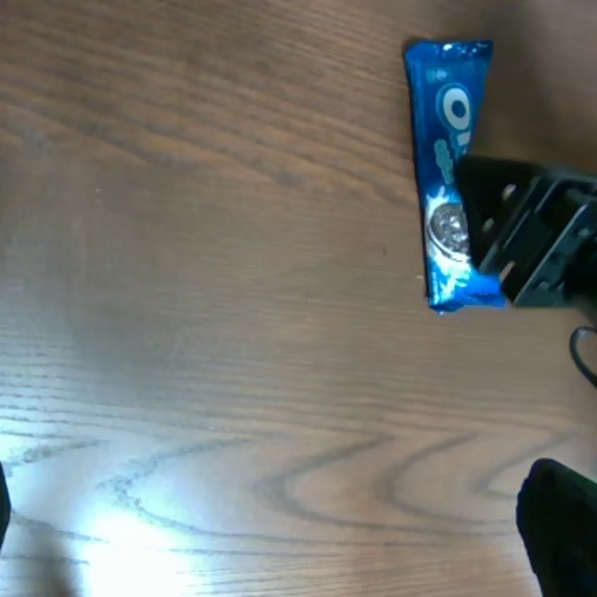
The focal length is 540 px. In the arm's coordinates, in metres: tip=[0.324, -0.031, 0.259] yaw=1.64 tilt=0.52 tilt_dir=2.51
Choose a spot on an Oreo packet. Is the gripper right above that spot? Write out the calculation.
Oreo packet: pixel (445, 65)
Going straight down, the gripper lands at: (113, 323)
Offset right in the picture ≈ 0.235 m
Offset up in the picture ≈ 0.185 m
Picture right, in the arm's axes = (cos(yaw), sin(yaw)) = (cos(1.64), sin(1.64)) = (-0.069, 0.998)
Picture up, in the arm's axes = (-sin(yaw), cos(yaw)) = (-0.998, -0.069)
Move = offset right * picture right + offset up * picture up = 0.235 * (-0.069, 0.998) + 0.185 * (-0.998, -0.069) = (-0.201, 0.222) m
Target = tip + move = (0.324, -0.031) + (-0.201, 0.222) = (0.123, 0.191) m
Distance to move = sqrt((-0.201)^2 + 0.222^2) = 0.299 m
Lined up (within 0.02 m)? 0.299 >= 0.02, so no
